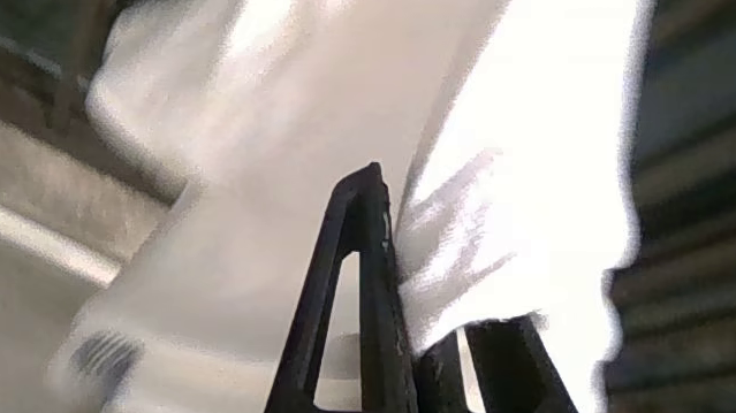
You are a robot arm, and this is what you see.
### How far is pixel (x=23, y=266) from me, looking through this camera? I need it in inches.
Around 47.4 in.

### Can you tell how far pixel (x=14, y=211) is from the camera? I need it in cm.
About 97.5 cm from the camera.

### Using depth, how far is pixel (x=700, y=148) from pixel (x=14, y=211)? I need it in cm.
82.4 cm or so.

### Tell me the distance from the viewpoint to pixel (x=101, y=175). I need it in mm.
About 1019 mm.

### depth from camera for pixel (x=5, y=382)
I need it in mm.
Maybe 1142 mm.

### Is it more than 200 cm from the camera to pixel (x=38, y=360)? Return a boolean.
False

